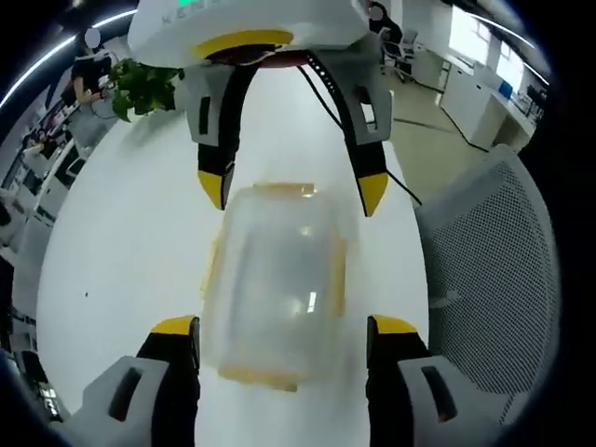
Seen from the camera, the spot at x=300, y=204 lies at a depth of 27 centimetres.
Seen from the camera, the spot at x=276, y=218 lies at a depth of 26 centimetres.
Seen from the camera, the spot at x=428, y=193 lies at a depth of 127 centimetres.
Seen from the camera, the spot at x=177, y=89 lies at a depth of 40 centimetres.
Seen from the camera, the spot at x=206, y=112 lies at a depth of 10 centimetres.
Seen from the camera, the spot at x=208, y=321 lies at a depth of 20 centimetres.
